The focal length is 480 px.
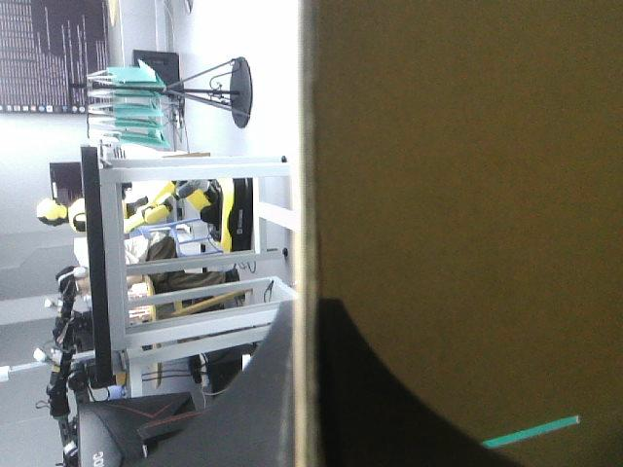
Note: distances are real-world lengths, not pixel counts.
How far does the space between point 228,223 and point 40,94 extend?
2311 mm

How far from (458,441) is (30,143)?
4972mm

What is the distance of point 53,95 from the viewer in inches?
173.17

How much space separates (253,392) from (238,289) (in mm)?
3256

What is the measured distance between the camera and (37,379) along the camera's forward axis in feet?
11.951

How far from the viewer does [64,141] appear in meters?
4.419

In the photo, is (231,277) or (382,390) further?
(231,277)

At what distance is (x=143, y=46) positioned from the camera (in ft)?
15.182

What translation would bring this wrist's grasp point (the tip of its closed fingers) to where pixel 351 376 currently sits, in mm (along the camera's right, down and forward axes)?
(6, -3, -38)

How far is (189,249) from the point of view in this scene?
381.2 cm

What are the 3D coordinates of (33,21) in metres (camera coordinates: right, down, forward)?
(-2.419, -1.662, 4.296)

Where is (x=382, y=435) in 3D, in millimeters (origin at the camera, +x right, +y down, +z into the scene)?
(10, 30, 64)

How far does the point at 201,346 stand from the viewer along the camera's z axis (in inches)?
96.27

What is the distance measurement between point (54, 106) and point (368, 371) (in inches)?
196.73

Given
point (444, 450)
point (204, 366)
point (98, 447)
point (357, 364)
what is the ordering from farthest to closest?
point (204, 366), point (98, 447), point (357, 364), point (444, 450)

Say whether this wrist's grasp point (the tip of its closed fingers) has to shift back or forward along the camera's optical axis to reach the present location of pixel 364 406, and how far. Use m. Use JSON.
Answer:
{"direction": "back", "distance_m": 0.048}

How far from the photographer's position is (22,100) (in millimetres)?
4308

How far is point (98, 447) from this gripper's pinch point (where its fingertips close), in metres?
2.214

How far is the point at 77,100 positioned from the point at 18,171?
2.679 ft

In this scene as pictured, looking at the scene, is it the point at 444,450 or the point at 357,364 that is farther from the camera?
the point at 357,364

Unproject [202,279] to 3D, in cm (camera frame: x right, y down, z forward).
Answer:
(-77.9, 52.3, 358.9)

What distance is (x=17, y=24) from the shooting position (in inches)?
167.31

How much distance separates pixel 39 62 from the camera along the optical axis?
171.02 inches

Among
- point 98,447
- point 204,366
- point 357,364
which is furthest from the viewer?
point 204,366

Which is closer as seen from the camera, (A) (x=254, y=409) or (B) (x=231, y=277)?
(A) (x=254, y=409)

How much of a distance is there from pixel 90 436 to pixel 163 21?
3.871 m
